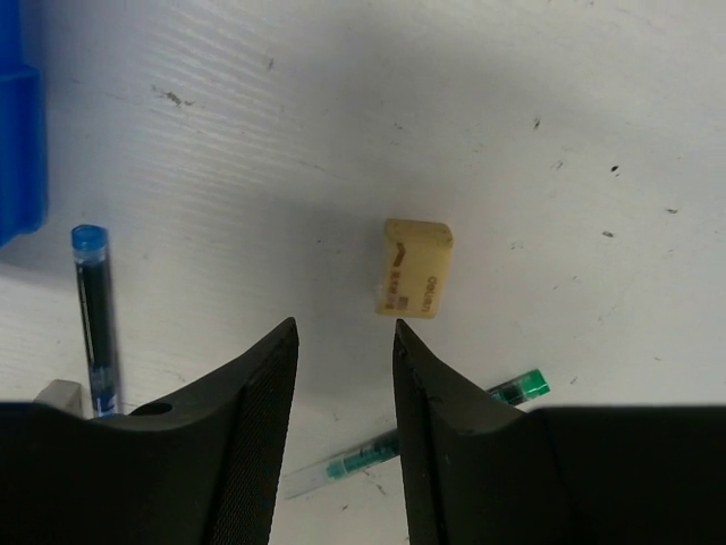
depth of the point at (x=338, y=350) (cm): 18.4
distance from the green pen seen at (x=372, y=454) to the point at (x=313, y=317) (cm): 8.4
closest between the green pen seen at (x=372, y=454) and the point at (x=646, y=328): point at (x=646, y=328)
